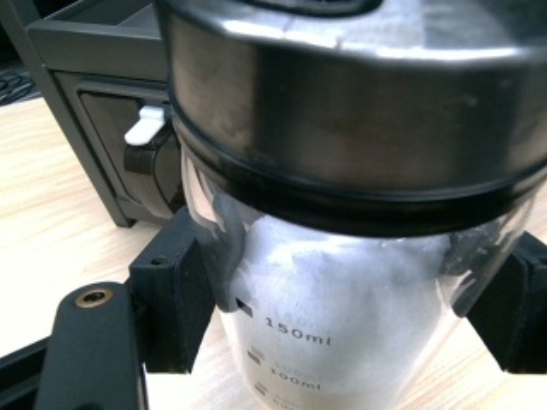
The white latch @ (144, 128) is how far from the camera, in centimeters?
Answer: 16.4cm
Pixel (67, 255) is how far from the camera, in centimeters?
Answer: 24.6cm
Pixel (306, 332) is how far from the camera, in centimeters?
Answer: 6.6cm
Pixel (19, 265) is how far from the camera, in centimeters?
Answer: 24.2cm
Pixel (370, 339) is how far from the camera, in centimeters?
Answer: 6.5cm
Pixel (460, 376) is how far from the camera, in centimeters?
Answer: 17.3cm
